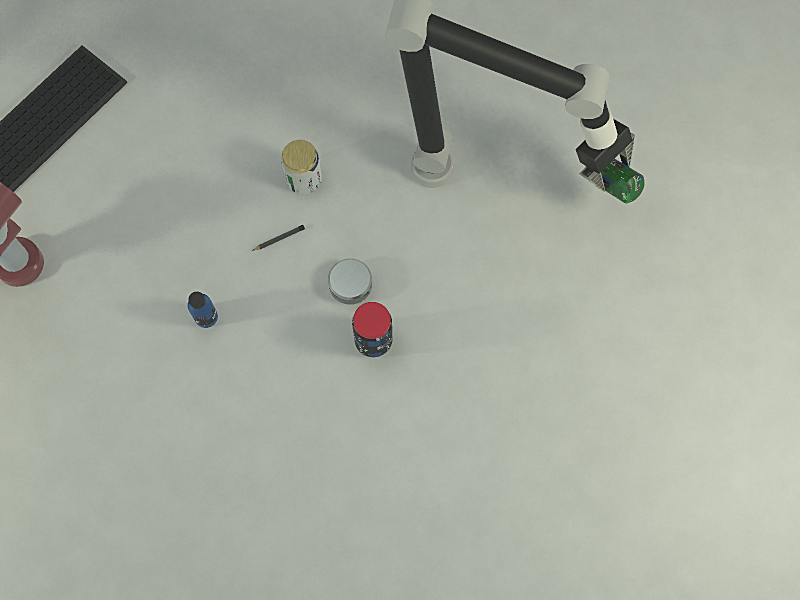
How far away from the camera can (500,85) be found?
2.253 metres

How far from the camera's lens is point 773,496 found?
1985 millimetres

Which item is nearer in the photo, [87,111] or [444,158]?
[444,158]

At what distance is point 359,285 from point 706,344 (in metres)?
0.673

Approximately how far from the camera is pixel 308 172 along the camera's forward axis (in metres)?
2.089

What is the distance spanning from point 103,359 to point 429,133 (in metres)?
0.750

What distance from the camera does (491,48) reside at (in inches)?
68.42

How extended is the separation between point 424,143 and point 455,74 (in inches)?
11.55

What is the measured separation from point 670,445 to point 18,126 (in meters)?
1.433

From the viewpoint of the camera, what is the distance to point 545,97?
7.363ft

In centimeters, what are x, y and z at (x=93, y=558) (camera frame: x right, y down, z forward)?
(-55.0, 46.4, 194.9)

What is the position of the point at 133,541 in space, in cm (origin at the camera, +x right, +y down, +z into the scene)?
(-48.0, 43.5, 195.9)

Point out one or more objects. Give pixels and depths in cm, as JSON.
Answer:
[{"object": "pencil", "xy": [279, 237], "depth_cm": 213.5}]

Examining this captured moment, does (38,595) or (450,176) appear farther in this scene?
(450,176)

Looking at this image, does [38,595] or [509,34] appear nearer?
[38,595]

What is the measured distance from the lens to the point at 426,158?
2.070 metres

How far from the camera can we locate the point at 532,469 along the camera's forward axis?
2.000m

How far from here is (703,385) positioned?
2.051 m
